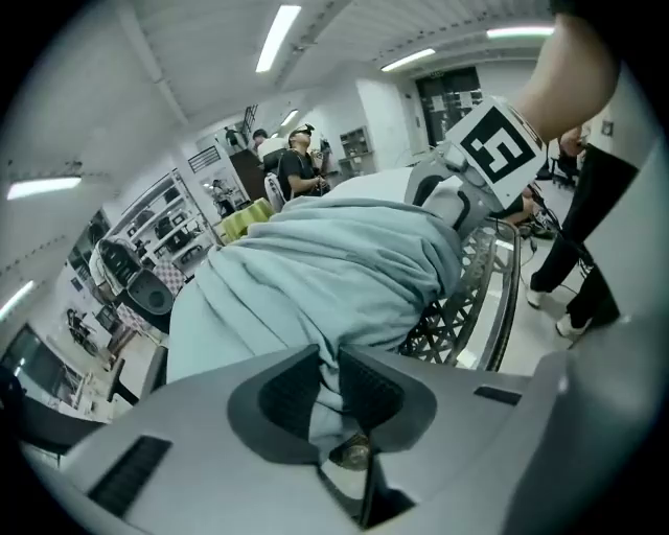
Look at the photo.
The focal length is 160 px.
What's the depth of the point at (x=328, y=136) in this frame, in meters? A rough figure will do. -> 3.63 m
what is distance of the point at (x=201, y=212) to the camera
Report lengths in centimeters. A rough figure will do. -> 257 cm
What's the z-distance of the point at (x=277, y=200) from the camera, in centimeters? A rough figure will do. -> 127 cm
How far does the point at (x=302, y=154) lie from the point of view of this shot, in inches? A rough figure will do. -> 45 in
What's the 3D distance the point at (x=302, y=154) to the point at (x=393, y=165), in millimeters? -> 3312 mm
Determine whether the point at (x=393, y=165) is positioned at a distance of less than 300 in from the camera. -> yes
